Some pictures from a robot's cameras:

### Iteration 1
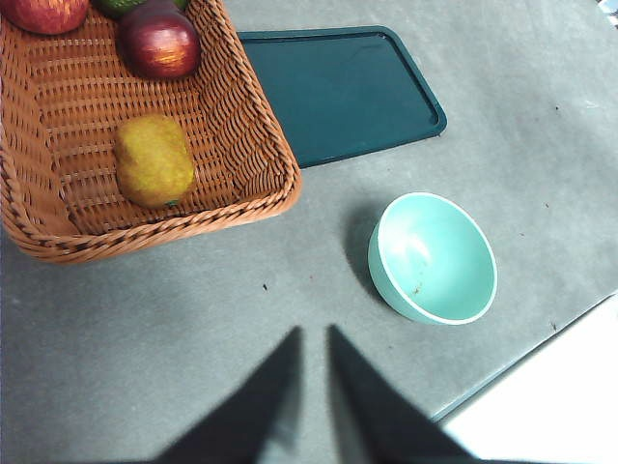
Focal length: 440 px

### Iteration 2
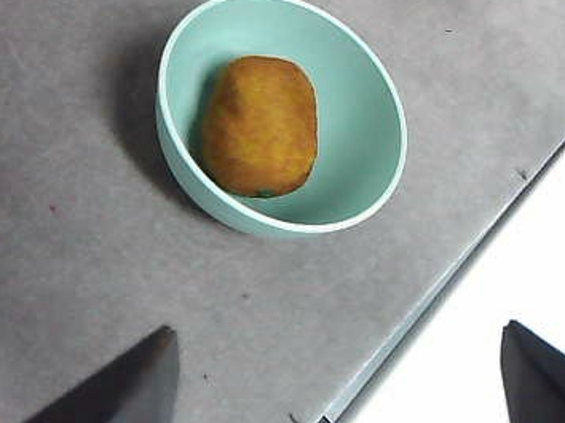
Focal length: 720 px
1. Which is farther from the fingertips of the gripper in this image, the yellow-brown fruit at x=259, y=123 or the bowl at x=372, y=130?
bowl
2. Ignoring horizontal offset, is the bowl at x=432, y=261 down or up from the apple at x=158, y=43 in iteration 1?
down
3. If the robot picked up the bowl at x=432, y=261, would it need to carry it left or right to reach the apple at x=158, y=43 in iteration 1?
left
